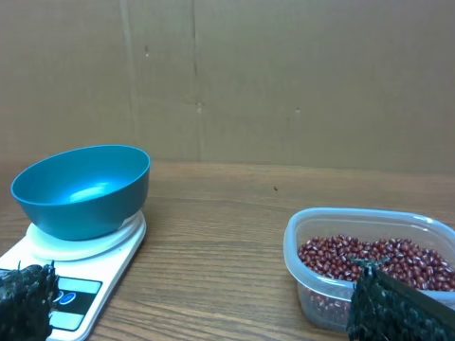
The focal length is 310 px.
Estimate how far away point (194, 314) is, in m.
0.306
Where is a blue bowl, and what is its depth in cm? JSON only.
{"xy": [81, 190], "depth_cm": 45.1}
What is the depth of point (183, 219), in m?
0.461
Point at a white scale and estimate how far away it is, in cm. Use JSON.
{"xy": [91, 260], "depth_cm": 35.0}
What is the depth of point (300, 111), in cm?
56.8
